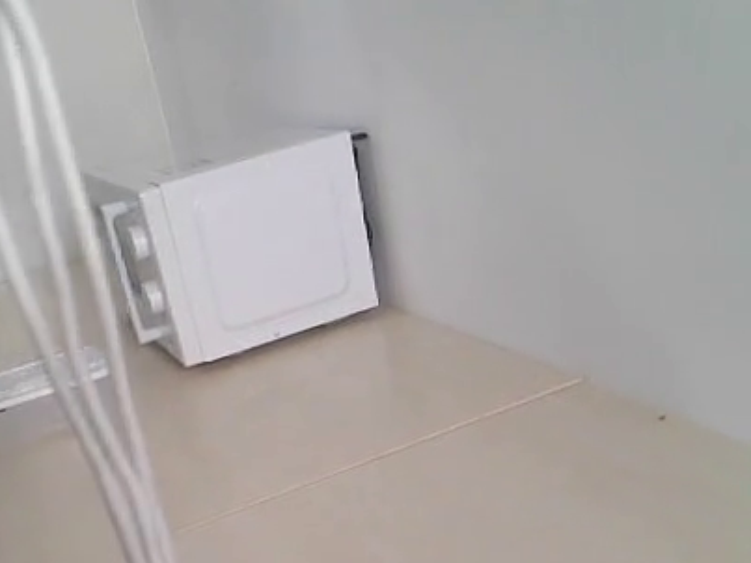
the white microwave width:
24 cm
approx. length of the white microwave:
35 cm
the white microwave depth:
117 cm
